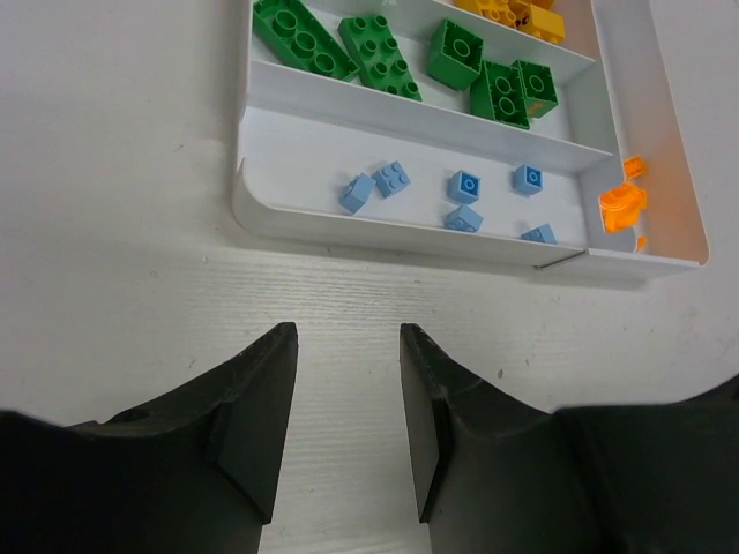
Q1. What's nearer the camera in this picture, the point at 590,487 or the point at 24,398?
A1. The point at 590,487

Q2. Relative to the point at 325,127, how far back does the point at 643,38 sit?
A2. 4.8in

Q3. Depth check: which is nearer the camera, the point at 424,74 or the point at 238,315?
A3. The point at 238,315

